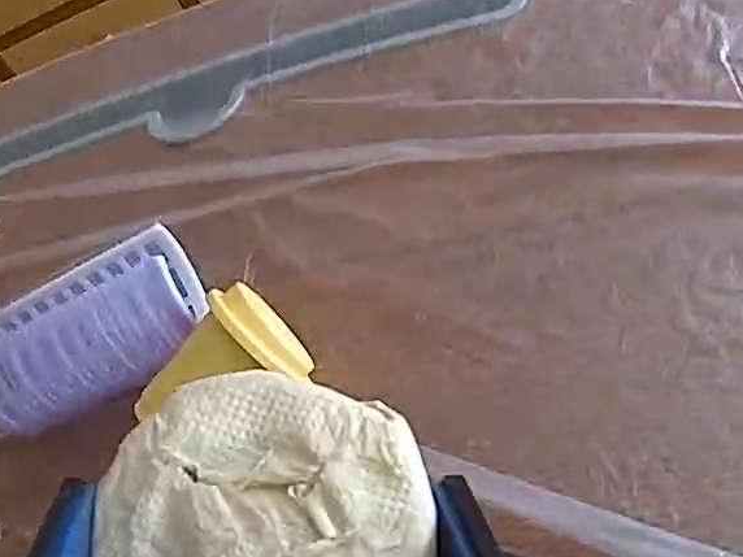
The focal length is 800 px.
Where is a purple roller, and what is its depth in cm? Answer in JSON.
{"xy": [87, 340], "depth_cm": 22.2}
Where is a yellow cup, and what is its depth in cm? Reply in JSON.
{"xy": [240, 340], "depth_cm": 19.9}
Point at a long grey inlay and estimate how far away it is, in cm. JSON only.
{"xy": [240, 74], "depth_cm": 31.9}
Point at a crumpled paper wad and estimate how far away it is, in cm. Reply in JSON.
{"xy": [259, 553], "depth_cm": 10.5}
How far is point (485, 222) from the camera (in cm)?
23.1
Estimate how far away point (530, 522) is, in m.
0.18
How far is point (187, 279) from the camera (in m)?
0.23
